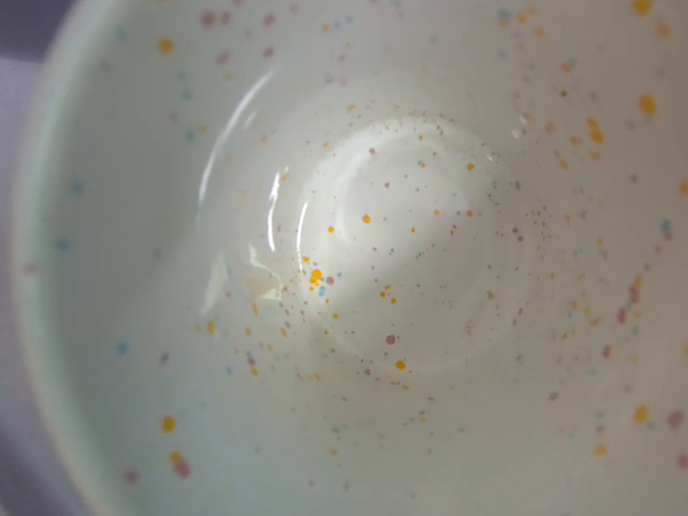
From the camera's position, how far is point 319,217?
0.13 m

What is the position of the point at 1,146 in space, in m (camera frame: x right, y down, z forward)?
(-0.106, -0.033, 0.153)

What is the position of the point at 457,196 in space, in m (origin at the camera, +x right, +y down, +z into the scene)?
(0.034, -0.017, 0.120)

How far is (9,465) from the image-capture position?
6.19 inches

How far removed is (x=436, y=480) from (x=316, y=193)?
0.255ft

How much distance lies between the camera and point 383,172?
4.87 inches

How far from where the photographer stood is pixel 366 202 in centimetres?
12.5

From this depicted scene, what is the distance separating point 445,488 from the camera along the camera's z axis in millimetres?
81

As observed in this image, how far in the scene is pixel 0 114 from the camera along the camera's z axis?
152 millimetres

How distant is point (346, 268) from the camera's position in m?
0.13

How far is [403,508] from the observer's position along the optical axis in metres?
0.08

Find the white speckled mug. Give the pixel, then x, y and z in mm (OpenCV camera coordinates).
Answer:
[413, 271], at (22, 4, 124)
